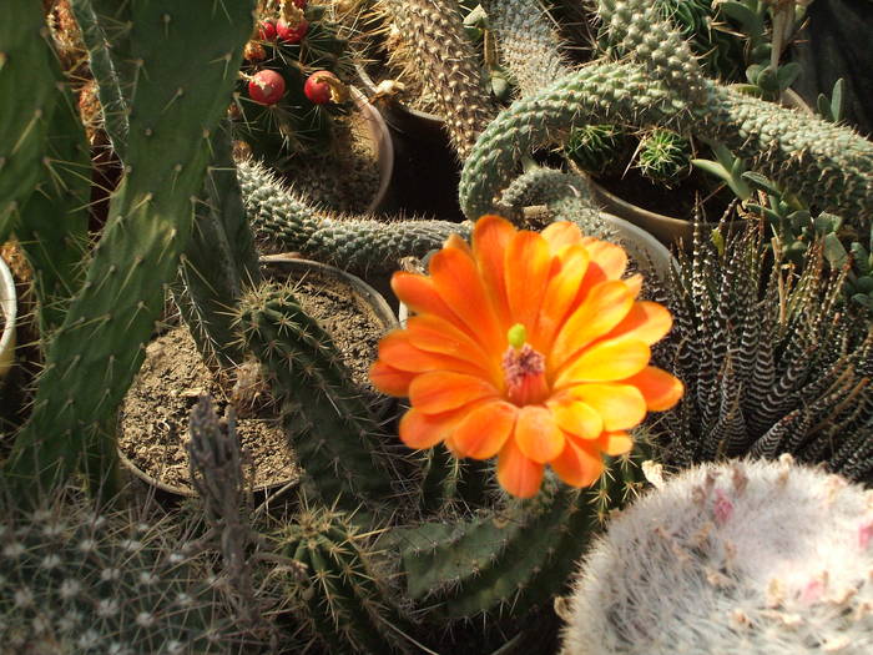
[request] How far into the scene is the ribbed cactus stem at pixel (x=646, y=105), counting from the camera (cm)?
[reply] 44.8 cm
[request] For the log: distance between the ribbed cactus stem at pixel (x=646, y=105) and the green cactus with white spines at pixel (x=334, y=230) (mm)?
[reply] 118 mm
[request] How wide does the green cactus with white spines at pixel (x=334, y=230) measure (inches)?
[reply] 0.7 in
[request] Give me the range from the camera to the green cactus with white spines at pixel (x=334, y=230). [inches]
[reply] 19.1 in
